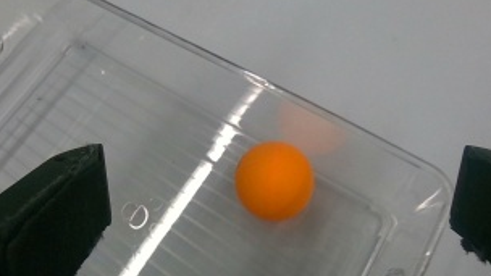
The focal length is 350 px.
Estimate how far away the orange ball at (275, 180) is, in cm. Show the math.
True size ≈ 3.8 cm
Edges: (275, 142), (275, 220)
Size in the image = 220 - 142 = 78 px
Depth = focal length · true size / size in the image = 350 · 3.8 / 78 = 17.1 cm
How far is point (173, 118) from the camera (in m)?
0.233
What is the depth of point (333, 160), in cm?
21.1
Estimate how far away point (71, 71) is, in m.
0.258
